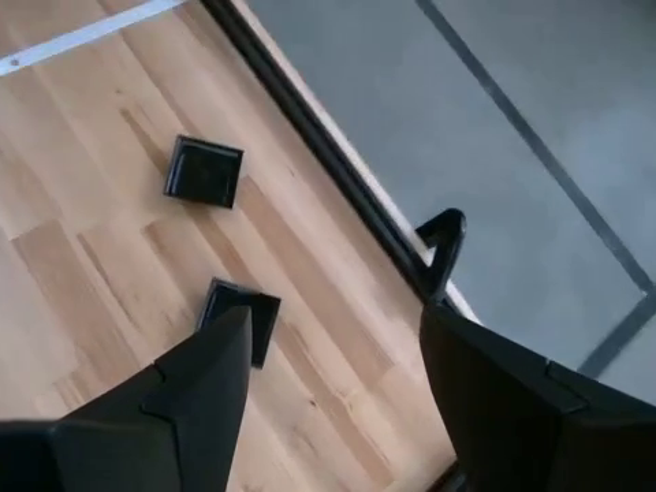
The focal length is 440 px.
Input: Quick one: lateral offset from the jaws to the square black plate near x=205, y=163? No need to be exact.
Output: Left by 10 centimetres.
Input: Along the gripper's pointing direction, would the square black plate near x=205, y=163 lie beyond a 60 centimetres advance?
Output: No.
